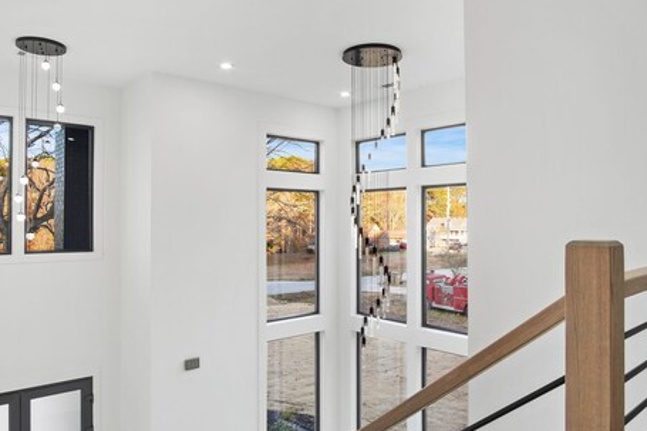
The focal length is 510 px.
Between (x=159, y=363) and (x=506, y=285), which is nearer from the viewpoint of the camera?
(x=506, y=285)

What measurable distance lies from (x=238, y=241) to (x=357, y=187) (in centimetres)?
144

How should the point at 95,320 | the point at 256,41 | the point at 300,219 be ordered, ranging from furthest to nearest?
1. the point at 300,219
2. the point at 95,320
3. the point at 256,41

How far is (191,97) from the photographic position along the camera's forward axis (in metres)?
5.05

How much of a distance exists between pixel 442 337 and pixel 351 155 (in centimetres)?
241

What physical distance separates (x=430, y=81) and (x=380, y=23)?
1.71 meters

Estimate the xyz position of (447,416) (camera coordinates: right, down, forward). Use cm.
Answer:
(128, 208, 523)

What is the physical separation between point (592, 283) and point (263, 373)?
5.09 m

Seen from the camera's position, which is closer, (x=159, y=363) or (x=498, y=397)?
(x=498, y=397)

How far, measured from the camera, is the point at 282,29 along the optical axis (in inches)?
148

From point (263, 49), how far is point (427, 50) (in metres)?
1.33

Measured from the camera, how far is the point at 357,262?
6225mm

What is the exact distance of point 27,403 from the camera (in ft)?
15.3

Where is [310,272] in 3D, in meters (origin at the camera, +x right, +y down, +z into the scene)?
(-0.16, 0.70, 6.25)

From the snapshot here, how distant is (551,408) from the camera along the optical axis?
1.92 meters

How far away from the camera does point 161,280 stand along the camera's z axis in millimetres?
4765

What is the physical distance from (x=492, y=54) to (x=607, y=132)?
1.92ft

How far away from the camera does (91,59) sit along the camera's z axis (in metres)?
4.40

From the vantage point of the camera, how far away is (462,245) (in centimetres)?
521

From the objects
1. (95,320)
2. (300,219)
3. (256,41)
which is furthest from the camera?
(300,219)

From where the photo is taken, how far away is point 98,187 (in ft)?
16.9

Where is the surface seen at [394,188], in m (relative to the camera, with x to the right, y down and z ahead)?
(0.81, -0.30, 5.83)

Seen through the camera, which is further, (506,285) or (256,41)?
(256,41)
